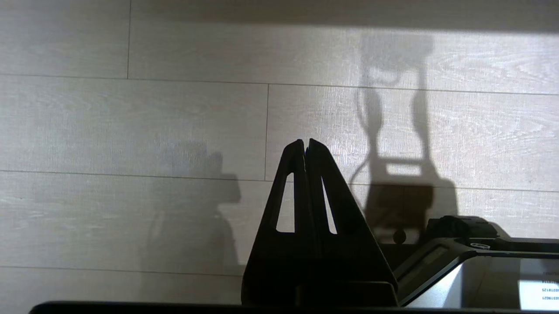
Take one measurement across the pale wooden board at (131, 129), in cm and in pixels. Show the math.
Physical size ≈ 19.0 cm
Opposite edges: (130, 174), (133, 81)
Apparent size = √((133 − 130)² + (174 − 81)²) = 93 px
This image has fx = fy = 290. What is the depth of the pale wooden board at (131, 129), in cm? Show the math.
Distance = focal length × physical size / apparent size = 290 × 19.0 / 93 = 59.2 cm
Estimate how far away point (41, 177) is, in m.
0.579
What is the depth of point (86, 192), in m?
0.578
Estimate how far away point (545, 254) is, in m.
0.325
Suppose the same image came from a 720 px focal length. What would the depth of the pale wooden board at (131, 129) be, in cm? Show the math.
Distance = focal length × physical size / apparent size = 720 × 19.0 / 93 = 147.1 cm
